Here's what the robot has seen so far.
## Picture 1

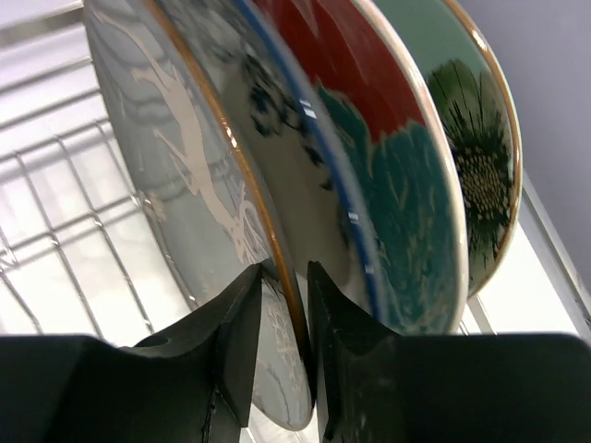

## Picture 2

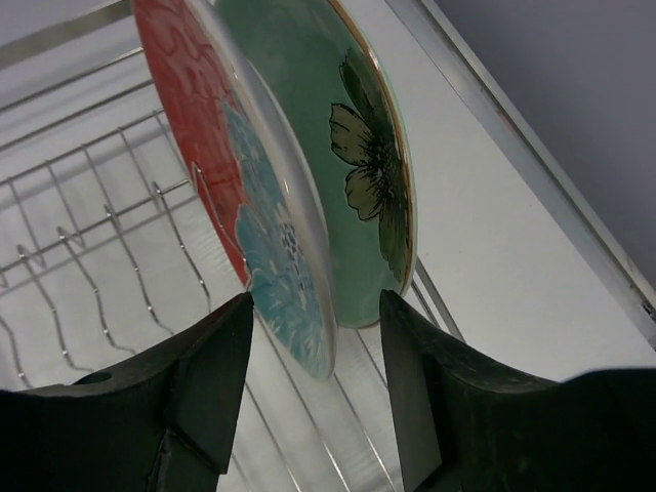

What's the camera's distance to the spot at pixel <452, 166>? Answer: Roughly 13.8 in.
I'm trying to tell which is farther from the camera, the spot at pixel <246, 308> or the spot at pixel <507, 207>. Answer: The spot at pixel <507, 207>.
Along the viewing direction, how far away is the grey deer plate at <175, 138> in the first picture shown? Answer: Roughly 6.5 in.
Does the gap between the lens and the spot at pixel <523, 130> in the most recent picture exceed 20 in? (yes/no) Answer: No.
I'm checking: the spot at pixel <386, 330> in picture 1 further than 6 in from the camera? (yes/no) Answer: No.
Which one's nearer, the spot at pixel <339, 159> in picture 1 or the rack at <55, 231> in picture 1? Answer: The spot at pixel <339, 159> in picture 1.
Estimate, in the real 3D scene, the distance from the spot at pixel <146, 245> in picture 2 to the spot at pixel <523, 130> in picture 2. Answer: Roughly 13.4 in.
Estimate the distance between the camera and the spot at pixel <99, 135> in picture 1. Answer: Roughly 11.6 in.
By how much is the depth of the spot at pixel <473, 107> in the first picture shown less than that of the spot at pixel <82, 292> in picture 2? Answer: 6.9 in.
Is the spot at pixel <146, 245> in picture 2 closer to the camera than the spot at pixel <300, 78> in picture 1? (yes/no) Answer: No.
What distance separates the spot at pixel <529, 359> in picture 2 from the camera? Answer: Roughly 12.8 in.
